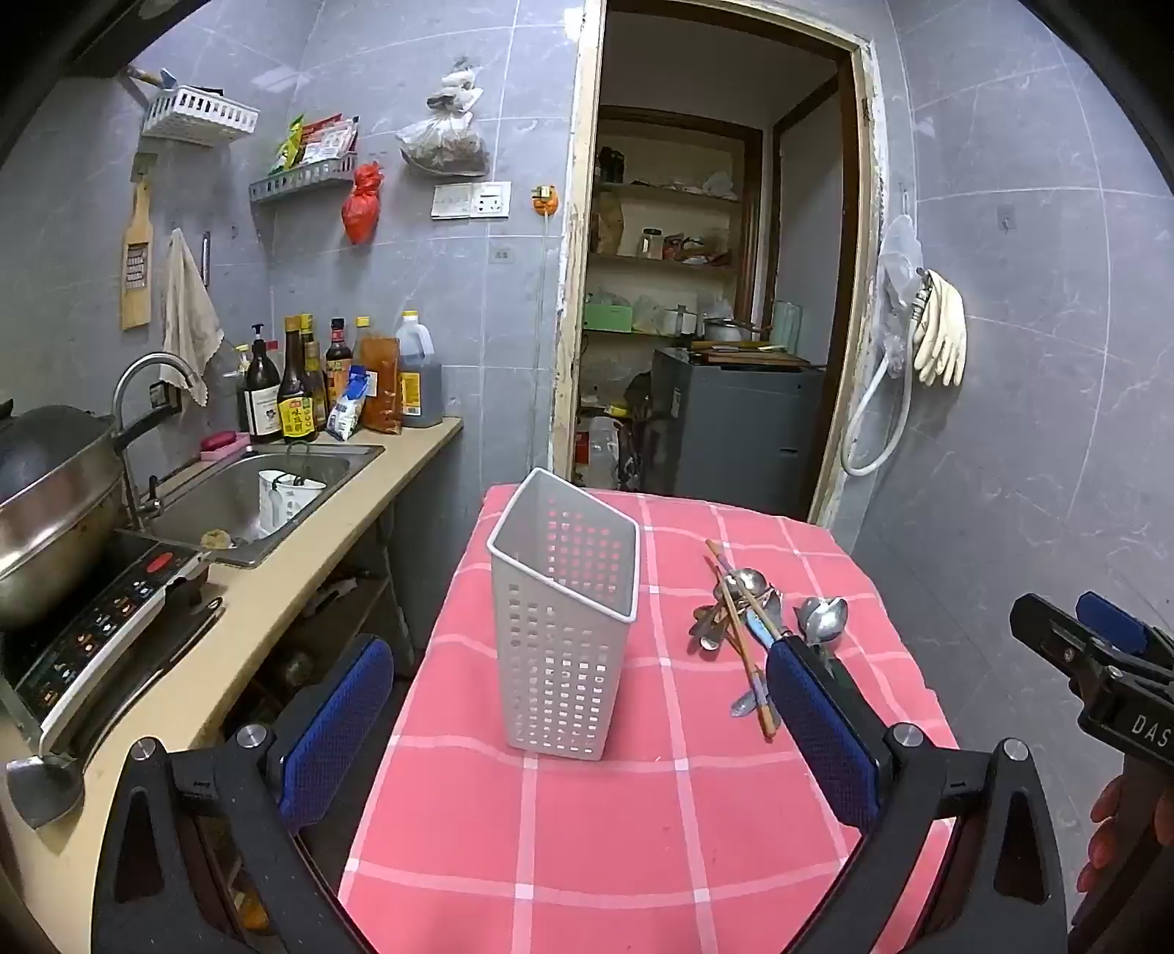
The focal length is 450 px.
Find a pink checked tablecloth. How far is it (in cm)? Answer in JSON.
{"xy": [624, 844], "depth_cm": 22.5}
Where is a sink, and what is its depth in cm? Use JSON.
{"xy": [249, 492], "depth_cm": 74.2}
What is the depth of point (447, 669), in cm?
33.8
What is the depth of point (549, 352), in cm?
94.8
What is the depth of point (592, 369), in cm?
225.2
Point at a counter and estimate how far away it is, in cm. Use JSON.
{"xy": [308, 572], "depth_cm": 43.9}
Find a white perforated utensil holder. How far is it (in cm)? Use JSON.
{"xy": [564, 624], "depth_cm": 22.7}
